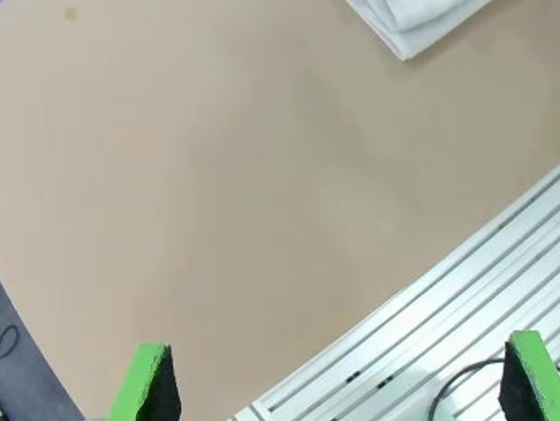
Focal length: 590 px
In this picture, how far from the camera is pixel [62, 324]? Give it in inches.
25.1 in.
How far away from the viewer does pixel [436, 311] sit? Give it in inches.
27.5 in.
What's the camera depth reading for pixel [13, 81]? Give it in inches.
26.8 in.
What's the distance from my viewpoint to pixel [230, 68]? Give it in inches.
24.7 in.
Less than 31 in between the lens and pixel [75, 363]?
Yes.
How far away from the viewer does pixel [39, 344] sit? Give it in inches.
25.3 in.
How far does the camera sit from pixel [559, 303]? Give it in inches.
26.3 in.
